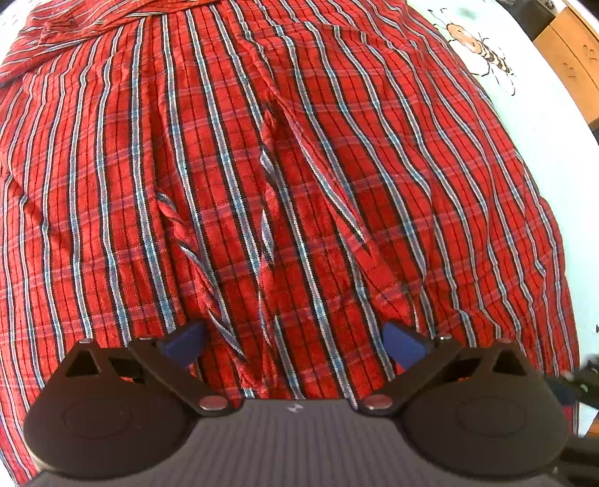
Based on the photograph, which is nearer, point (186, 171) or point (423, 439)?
point (423, 439)

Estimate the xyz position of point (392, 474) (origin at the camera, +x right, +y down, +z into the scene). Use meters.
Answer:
(0.018, 0.042, 0.038)

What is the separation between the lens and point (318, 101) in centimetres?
16.3

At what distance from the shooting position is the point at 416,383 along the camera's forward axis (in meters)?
0.067

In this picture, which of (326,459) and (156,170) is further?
(156,170)

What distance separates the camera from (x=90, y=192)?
0.426 feet

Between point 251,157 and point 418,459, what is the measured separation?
151mm

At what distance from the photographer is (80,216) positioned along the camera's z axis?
0.418 feet

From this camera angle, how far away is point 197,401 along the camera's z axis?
0.061 meters

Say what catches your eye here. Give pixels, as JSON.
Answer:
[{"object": "pale sheet", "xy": [539, 150]}, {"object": "wooden cabinet", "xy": [573, 49]}, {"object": "red plaid shirt", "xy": [285, 180]}]

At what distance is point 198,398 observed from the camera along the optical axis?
62 mm

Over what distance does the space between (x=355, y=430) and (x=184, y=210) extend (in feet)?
0.426

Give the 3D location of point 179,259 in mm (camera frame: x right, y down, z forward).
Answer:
(-61, 3, 137)

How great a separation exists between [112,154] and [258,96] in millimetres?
98

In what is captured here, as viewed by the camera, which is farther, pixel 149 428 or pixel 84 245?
pixel 84 245

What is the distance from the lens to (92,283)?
0.123m

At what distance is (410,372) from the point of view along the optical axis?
7.3 cm

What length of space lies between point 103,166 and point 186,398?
14.4 centimetres
